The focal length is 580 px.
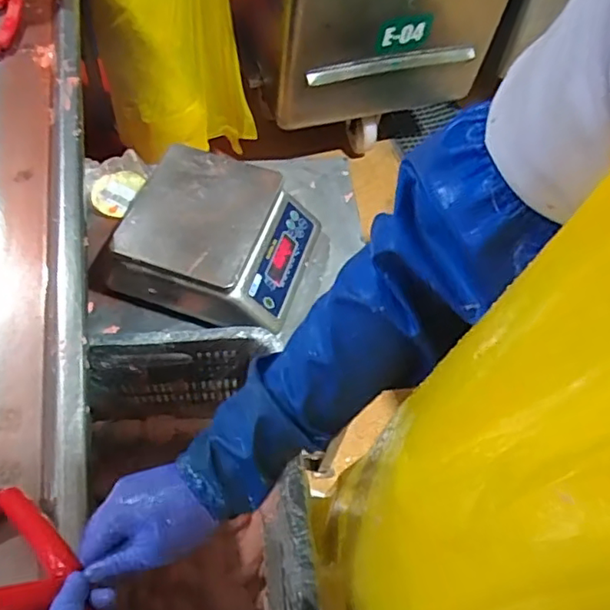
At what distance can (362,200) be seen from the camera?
2.099m

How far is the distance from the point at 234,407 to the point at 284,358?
0.057 meters

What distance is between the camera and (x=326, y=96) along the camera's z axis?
1.661 metres

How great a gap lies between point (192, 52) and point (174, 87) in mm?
97

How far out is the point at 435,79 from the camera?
5.756 feet

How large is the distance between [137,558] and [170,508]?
1.80 inches

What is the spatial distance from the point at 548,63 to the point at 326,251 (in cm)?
65.3

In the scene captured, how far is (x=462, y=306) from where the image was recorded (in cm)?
39.1

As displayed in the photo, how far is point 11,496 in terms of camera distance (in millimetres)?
526

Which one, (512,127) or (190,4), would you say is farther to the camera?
(190,4)

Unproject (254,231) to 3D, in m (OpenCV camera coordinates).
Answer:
(-0.073, -0.104, 0.817)

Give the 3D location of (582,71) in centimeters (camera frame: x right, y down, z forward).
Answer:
(12.3, -10.5, 27.4)

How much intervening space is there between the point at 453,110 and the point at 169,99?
1010mm

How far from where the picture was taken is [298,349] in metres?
0.463

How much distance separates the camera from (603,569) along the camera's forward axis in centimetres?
20.8

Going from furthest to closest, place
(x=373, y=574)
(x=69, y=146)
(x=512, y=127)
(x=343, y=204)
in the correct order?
(x=343, y=204)
(x=69, y=146)
(x=373, y=574)
(x=512, y=127)

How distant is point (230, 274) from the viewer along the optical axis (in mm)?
774

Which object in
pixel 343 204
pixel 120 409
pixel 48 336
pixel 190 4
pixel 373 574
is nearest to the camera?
pixel 373 574

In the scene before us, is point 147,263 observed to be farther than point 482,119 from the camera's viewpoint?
Yes

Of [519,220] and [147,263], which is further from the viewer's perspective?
[147,263]

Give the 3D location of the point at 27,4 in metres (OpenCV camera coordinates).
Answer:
(-0.491, -0.533, 0.971)

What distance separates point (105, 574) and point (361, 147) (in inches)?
68.08

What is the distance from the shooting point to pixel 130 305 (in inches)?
33.76
